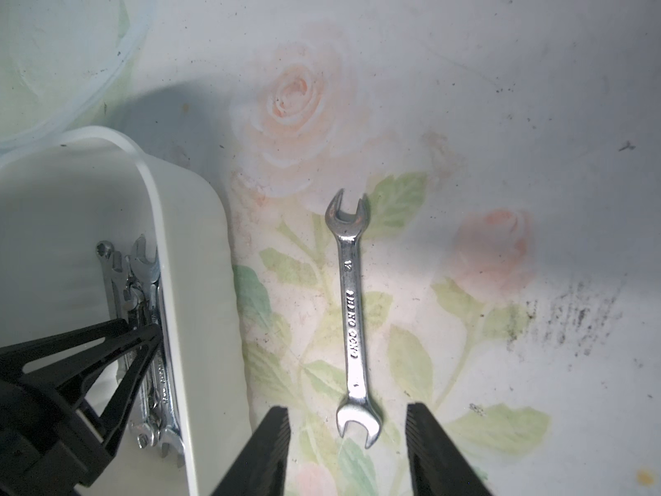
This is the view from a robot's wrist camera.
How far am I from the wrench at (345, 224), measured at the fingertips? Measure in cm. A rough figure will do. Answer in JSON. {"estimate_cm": 11}
